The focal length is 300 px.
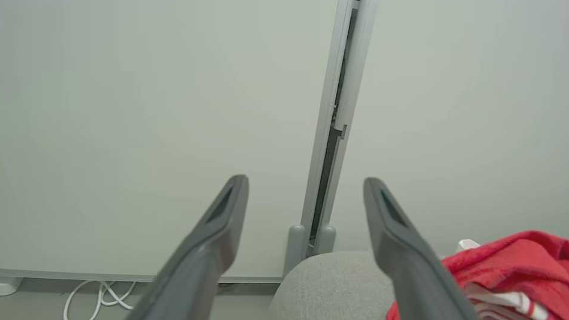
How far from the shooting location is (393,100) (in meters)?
0.65

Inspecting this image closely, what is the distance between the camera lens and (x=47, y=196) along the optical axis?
0.65m

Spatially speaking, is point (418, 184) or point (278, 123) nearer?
point (278, 123)

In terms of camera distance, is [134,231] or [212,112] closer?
[212,112]

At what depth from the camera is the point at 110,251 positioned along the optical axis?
0.71 m

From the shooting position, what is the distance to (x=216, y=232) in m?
0.08

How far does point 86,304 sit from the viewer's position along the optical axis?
0.73m

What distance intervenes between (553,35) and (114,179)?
104.5cm

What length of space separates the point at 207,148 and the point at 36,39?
1.170ft

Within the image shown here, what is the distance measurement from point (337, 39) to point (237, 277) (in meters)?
0.62

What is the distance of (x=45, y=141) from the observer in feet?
2.01

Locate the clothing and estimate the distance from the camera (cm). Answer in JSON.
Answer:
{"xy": [538, 291], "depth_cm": 18.1}

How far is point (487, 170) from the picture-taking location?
728 millimetres

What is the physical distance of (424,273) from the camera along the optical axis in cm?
6.5

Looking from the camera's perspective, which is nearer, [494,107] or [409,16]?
[409,16]

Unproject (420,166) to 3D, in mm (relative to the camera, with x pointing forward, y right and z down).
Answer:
(706, 338, 17)

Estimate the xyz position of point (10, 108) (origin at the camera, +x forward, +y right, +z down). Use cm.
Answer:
(58.5, -52.6, -10.0)

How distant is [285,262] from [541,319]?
634 millimetres
